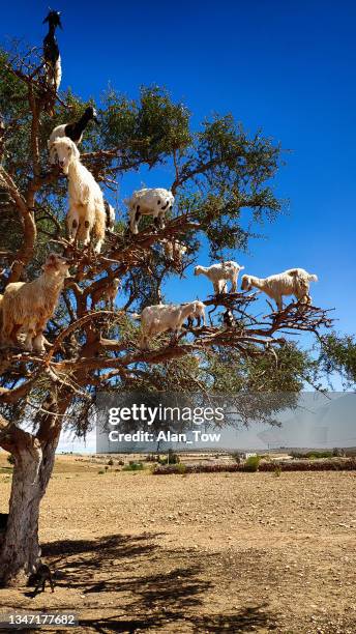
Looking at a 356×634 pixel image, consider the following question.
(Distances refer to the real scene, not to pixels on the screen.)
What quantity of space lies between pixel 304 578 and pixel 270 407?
549cm

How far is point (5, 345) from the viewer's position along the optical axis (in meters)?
7.29

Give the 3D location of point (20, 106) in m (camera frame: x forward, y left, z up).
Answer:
(11.78, 3.19, 4.26)

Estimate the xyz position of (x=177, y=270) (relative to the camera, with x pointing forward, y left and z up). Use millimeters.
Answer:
(9117, 8, 721)

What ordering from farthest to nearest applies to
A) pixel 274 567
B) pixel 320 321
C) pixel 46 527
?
1. pixel 46 527
2. pixel 274 567
3. pixel 320 321

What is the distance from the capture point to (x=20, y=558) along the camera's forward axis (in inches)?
398

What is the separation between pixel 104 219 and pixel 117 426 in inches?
381

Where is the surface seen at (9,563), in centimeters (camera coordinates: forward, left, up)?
(1005, 290, -424)

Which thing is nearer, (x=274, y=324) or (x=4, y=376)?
(x=274, y=324)

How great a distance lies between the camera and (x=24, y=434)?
1018cm

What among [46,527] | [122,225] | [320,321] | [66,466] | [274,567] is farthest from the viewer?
[66,466]

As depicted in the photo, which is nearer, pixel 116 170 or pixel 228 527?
pixel 116 170

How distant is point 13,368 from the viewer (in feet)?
30.6

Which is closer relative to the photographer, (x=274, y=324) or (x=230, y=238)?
(x=274, y=324)

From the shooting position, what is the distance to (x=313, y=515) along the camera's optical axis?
47.9 feet

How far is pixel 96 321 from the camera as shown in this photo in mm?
10016

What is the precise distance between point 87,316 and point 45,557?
819 cm

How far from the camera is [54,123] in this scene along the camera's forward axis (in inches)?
451

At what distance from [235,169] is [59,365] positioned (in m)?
5.87

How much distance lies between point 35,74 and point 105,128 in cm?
435

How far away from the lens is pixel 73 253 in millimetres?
6539

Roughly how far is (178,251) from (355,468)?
16.2m

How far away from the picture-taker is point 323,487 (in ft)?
59.1
